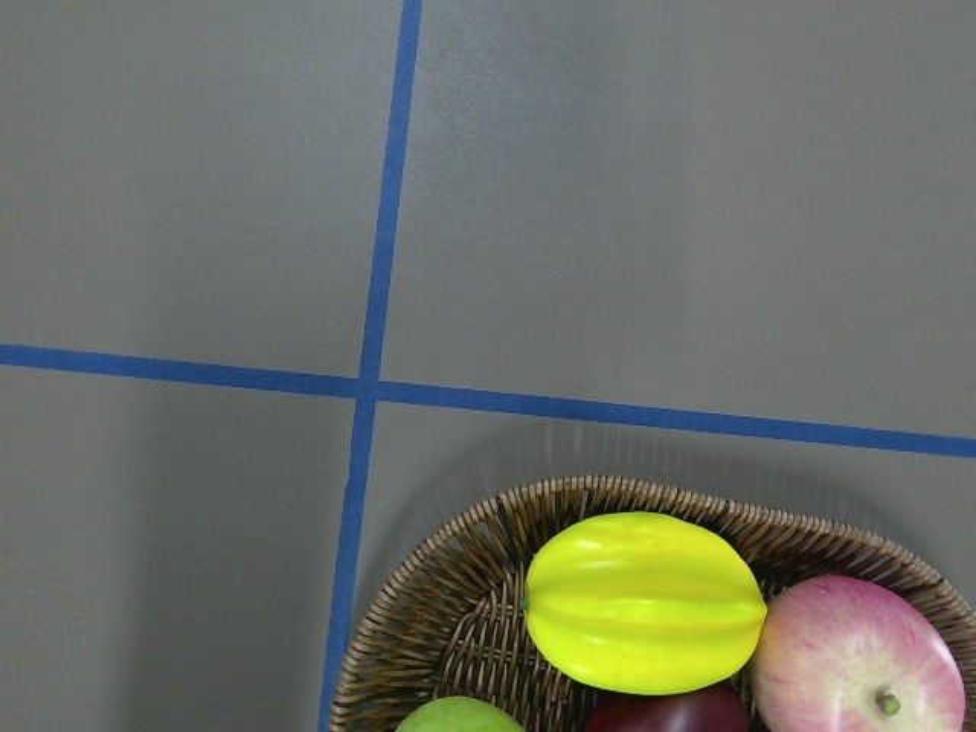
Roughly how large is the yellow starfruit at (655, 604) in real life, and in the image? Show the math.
Physical size ~ 10.0 cm
Opposite edges: (524, 583), (763, 623)
Size in the image = sqrt((763 - 524)**2 + (623 - 583)**2) = 242 px
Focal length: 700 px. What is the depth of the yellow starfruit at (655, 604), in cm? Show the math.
Distance = focal length * physical size / size in the image = 700 * 10.0 / 242 = 28.9 cm
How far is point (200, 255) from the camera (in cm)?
34.9
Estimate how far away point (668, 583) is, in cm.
29.0
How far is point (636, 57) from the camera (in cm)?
37.5
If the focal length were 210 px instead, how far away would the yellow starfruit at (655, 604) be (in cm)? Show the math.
Distance = focal length * physical size / size in the image = 210 * 10.0 / 242 = 8.7 cm
